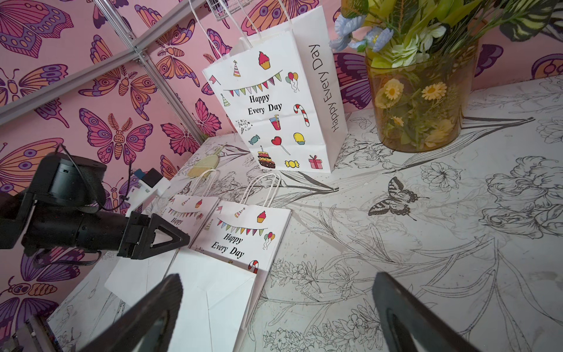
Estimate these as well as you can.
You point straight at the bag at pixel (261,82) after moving 32 mm to the left and 64 mm up.
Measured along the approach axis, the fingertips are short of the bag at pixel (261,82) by 334 mm.
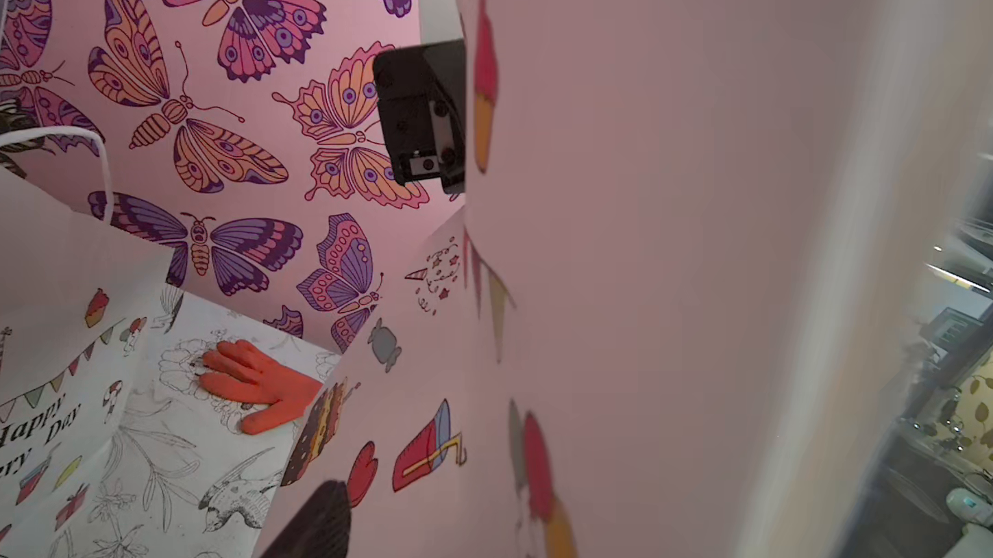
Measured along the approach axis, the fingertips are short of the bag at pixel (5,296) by 225 mm.
